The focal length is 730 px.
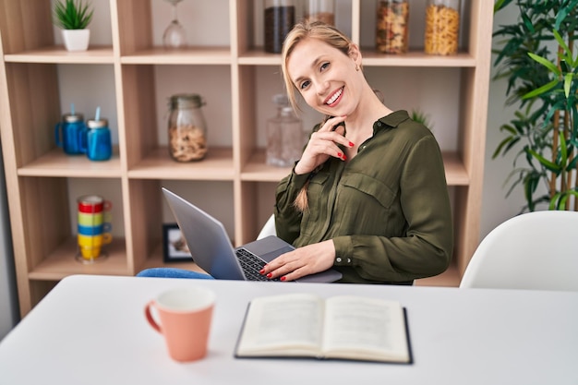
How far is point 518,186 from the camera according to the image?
9.48 ft

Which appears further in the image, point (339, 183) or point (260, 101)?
point (260, 101)

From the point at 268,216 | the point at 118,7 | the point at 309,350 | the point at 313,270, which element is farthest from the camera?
the point at 268,216

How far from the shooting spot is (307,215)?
185 centimetres

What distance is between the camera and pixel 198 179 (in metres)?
2.77

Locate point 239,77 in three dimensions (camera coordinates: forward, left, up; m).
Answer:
(2.57, 0.17, 0.41)

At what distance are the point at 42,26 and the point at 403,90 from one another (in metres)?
1.45

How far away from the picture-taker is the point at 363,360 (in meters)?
1.05

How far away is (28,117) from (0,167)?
22 centimetres

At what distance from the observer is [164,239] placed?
9.61ft

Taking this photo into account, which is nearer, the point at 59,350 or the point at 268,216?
the point at 59,350

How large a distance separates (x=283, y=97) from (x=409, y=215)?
1.20 metres

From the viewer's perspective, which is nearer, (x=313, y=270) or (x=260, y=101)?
(x=313, y=270)

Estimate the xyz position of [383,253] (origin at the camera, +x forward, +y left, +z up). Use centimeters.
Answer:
(164, -21, -14)

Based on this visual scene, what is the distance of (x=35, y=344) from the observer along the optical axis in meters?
1.12

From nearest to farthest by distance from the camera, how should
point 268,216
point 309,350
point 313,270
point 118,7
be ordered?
point 309,350, point 313,270, point 118,7, point 268,216

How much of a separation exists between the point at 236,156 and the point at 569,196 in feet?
3.97

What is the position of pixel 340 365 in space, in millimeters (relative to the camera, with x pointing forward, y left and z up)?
(1043, -74, -248)

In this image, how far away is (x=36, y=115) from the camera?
9.29 feet

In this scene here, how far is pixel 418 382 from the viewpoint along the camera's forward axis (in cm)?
100

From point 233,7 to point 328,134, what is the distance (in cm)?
93

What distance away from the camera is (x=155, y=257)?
2969mm

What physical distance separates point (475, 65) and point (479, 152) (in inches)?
11.7
